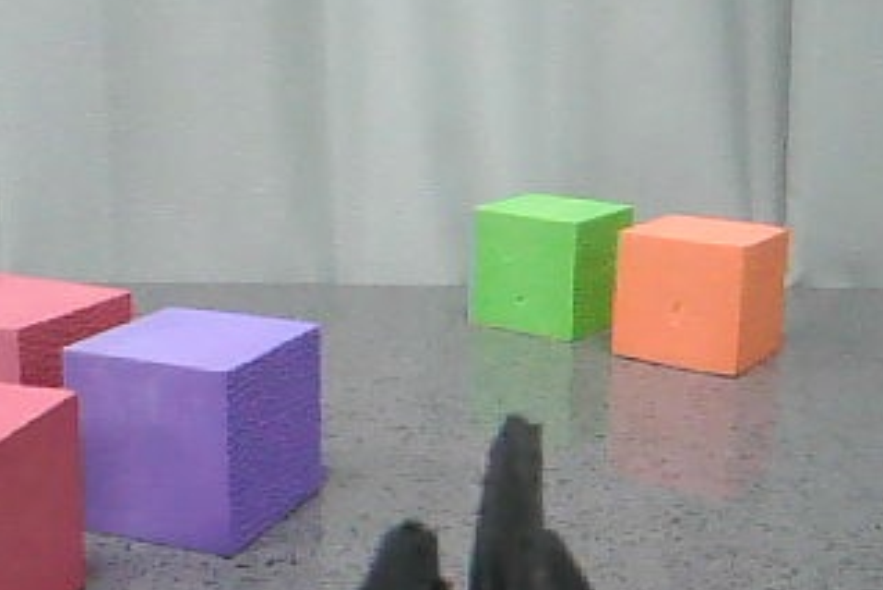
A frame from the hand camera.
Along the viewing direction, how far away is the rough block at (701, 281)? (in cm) The rough block at (701, 281) sits about 60.9 centimeters away.
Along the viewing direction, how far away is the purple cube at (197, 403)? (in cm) The purple cube at (197, 403) sits about 40.9 centimeters away.
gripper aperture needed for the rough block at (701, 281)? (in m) Close to 0.077 meters.
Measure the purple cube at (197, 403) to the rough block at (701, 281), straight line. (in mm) The distance is about 274 millimeters.
